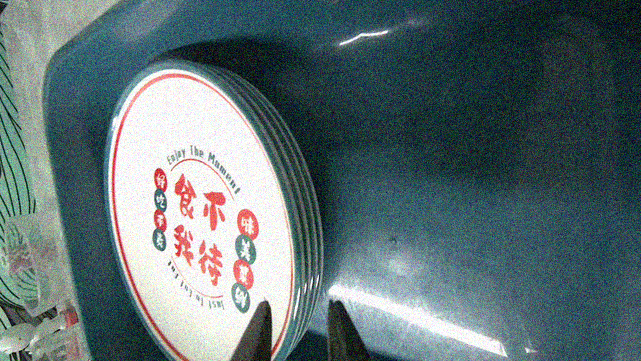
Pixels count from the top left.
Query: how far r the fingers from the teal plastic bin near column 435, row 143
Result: roughly 9.5 centimetres
